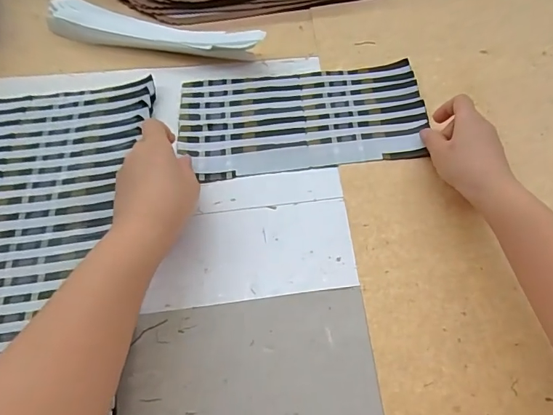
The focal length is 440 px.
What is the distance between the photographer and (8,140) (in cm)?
48.5

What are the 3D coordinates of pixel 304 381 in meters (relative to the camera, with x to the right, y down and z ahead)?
(0.023, 0.135, 0.343)

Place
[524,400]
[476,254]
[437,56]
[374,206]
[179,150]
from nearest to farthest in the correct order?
[524,400], [476,254], [374,206], [179,150], [437,56]

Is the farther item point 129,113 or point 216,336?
point 129,113

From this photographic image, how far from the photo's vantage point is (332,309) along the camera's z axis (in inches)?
14.51

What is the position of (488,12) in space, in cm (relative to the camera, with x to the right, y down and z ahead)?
(27.2, -25.1, 52.8)

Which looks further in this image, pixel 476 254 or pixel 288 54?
pixel 288 54

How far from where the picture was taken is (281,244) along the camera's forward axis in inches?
15.95

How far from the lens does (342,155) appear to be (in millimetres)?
446

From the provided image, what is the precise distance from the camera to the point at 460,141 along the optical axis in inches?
14.56

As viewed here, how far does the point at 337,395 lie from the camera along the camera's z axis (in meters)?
0.335

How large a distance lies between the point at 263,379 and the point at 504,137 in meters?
0.345

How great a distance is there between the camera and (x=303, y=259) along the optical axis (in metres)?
0.394

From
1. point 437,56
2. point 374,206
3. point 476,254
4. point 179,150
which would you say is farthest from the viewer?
point 437,56

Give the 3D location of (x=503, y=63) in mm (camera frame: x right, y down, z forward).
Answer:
(272, -173, 493)

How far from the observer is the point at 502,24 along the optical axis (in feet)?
1.697

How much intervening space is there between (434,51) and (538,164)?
0.188 metres

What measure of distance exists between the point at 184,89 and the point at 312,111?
144 mm

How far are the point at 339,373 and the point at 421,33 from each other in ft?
1.361

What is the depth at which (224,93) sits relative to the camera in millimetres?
502

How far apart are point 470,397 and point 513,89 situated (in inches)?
13.59

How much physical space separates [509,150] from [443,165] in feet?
0.387

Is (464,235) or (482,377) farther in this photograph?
(464,235)
